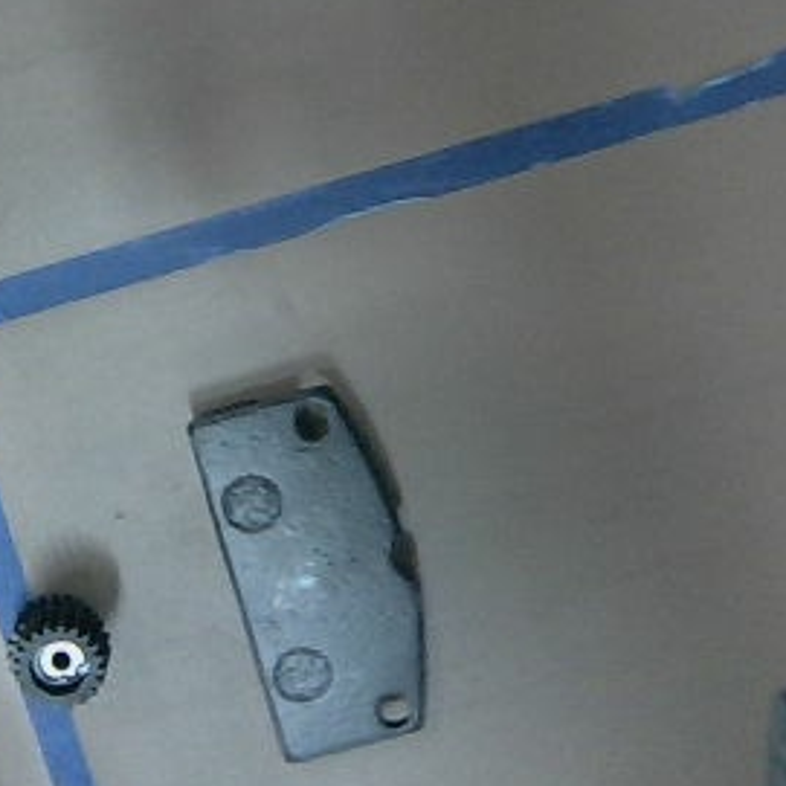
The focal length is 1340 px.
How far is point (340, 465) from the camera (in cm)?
30.4
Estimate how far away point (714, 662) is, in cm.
32.4
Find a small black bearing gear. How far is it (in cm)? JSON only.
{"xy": [56, 645], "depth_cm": 30.6}
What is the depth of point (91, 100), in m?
0.295
